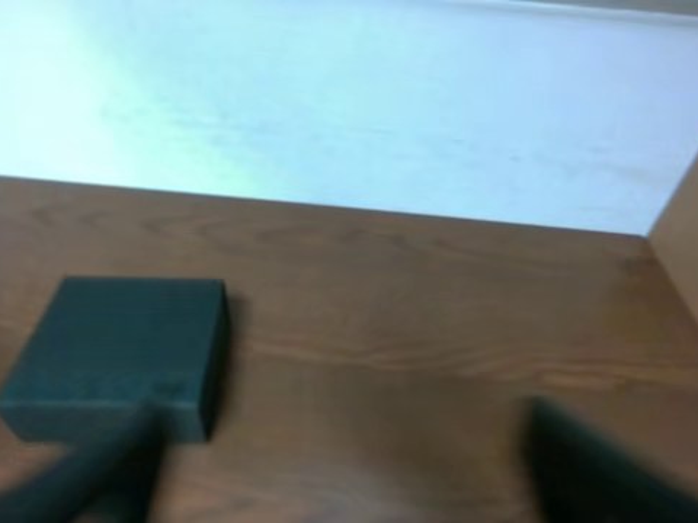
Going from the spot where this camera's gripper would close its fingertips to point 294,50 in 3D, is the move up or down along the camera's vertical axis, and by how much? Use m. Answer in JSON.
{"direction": "up", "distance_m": 0.344}

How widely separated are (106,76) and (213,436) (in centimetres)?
57.7

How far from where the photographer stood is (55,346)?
504 millimetres

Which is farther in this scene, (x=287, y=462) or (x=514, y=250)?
(x=514, y=250)

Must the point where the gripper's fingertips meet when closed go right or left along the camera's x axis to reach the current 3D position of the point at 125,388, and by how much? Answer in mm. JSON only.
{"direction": "left", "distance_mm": 224}

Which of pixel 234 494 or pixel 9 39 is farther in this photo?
pixel 9 39

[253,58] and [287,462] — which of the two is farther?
[253,58]

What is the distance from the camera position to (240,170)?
833mm

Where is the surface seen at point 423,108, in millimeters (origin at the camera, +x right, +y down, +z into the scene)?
(117, -239, 735)

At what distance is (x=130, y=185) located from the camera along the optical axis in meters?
0.871

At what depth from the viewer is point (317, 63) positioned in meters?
0.698

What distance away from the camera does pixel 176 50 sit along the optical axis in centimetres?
69.8

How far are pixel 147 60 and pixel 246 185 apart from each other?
0.830ft

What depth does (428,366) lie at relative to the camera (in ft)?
2.040

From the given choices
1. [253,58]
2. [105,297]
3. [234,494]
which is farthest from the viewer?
[253,58]

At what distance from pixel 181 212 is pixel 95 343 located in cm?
36.5

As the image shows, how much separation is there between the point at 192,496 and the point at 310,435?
5.40 inches

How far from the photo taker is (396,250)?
79.4cm

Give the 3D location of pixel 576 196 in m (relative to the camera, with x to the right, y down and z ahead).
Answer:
(0.396, -0.112, 0.823)

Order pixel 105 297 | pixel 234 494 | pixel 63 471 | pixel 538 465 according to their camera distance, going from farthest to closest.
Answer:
pixel 105 297 > pixel 234 494 > pixel 538 465 > pixel 63 471

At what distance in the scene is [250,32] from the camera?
2.210 ft

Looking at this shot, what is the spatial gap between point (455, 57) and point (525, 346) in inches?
16.68

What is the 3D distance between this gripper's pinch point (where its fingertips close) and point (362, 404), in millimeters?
498

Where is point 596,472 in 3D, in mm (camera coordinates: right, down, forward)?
(33, 28, 64)

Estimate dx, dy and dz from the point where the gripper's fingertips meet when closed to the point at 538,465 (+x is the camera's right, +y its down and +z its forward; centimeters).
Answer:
(3.5, 0.1, -1.3)

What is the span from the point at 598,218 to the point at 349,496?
0.658m

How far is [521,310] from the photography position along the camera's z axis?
709 mm
